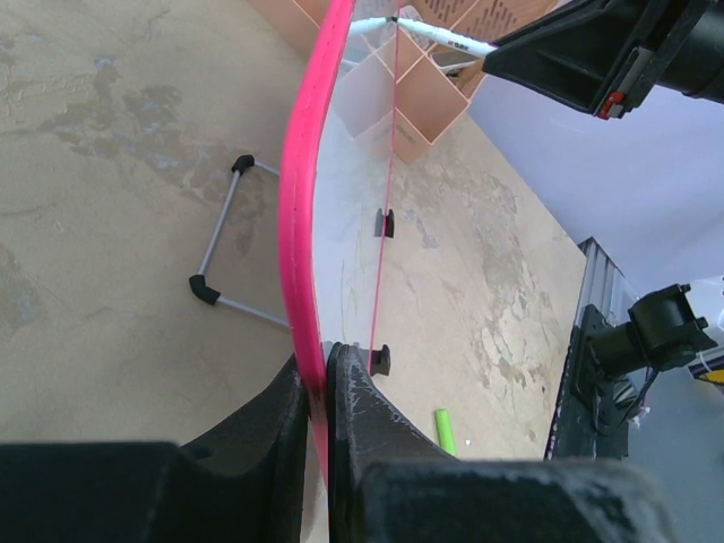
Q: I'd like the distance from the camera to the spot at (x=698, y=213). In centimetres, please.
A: about 80.6 cm
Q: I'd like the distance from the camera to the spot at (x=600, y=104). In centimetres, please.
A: about 32.6 cm
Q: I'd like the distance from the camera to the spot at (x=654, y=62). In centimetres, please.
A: about 29.3 cm
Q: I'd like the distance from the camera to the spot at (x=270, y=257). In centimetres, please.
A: about 40.8 cm
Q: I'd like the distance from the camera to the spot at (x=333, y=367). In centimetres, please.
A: about 12.5 cm
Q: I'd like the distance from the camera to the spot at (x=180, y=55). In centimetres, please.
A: about 45.2 cm
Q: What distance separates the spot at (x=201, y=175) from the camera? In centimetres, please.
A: about 40.3 cm
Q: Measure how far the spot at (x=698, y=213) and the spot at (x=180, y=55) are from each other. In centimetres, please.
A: about 81.5 cm
